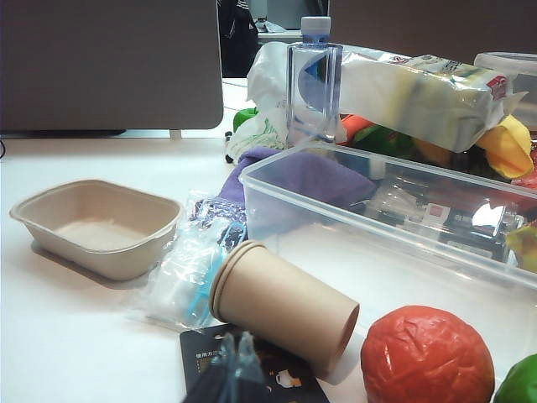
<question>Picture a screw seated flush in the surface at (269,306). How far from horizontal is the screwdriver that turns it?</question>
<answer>About 34°.</answer>
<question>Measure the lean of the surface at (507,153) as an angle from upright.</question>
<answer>About 26°.</answer>
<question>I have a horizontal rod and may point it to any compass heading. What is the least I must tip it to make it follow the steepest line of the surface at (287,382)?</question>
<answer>About 6°.</answer>
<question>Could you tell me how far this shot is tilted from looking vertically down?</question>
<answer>About 62°.</answer>
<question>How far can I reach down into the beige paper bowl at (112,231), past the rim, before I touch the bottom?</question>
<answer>About 0.046 meters.</answer>
